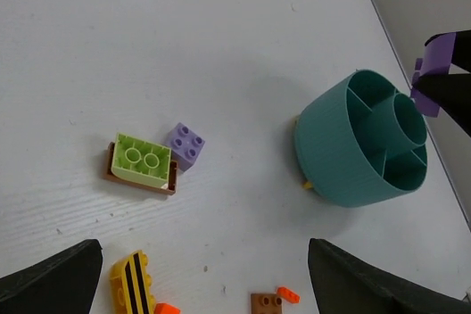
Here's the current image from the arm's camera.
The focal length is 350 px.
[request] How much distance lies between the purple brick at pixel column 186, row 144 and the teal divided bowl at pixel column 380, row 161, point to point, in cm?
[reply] Roughly 20.9cm in a straight line.
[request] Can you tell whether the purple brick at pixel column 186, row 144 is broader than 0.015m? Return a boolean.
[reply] True
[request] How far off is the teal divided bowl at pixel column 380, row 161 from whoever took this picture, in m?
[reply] Somewhere near 0.372m.
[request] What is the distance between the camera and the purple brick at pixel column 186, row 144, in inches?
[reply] 12.9in, roughly.
